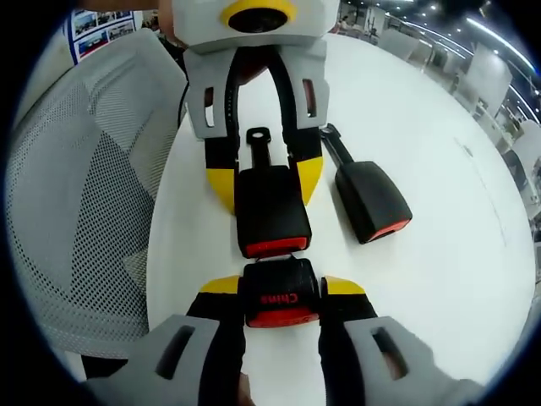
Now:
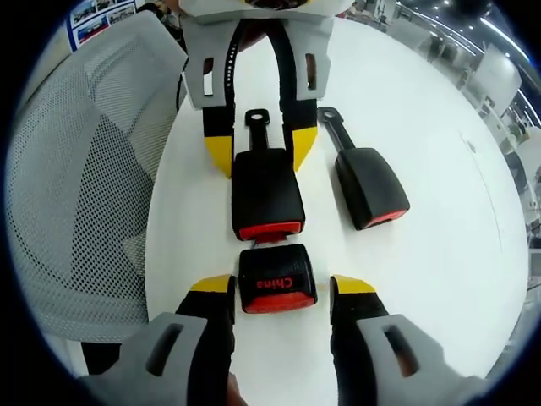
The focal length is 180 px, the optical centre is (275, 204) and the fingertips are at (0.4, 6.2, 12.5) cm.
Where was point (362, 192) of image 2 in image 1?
[363, 206]
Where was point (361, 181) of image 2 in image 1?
[362, 195]
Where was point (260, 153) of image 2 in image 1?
[263, 171]
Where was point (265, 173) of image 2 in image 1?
[267, 191]
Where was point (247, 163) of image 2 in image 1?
[250, 182]
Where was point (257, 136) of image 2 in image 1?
[259, 154]
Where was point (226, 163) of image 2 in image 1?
[229, 193]
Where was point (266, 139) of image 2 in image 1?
[268, 156]
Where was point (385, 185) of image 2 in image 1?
[386, 197]
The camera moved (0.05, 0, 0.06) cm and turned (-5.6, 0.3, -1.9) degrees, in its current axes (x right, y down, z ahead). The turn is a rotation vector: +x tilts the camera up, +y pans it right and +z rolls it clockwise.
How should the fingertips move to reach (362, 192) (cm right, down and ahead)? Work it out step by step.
Same point in image 1: (363, 206)
Lens distortion: small
Corrected for the turn = (363, 206) rotated by (5.6, -0.3, 1.9) degrees = (362, 191)
Disparity in y = 191 - 192 = -1 px, too small to triangulate
Estimated depth ≈ 13.1 cm
Right of the camera ≈ 6.9 cm
Down from the camera ≈ -0.9 cm
From the fingertips = (right, down, depth) - fingertips = (6.9, -0.9, 13.1) - (0.4, 6.2, 12.5) = (6.5, -7.1, 0.6) cm
Between the fingers? no
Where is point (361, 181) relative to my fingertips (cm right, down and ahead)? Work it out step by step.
Same point in image 1: (362, 195)
Lens distortion: small
Corrected for the turn = (362, 195) rotated by (5.6, -0.3, 1.9) degrees = (362, 180)
Disparity in x = 362 - 361 = 1 px, too small to triangulate
Estimated depth ≈ 13.5 cm
Right of the camera ≈ 7.1 cm
Down from the camera ≈ -1.9 cm
From the fingertips = (right, down, depth) - fingertips = (7.1, -1.9, 13.5) - (0.4, 6.2, 12.5) = (6.7, -8.1, 1.0) cm
Between the fingers? no
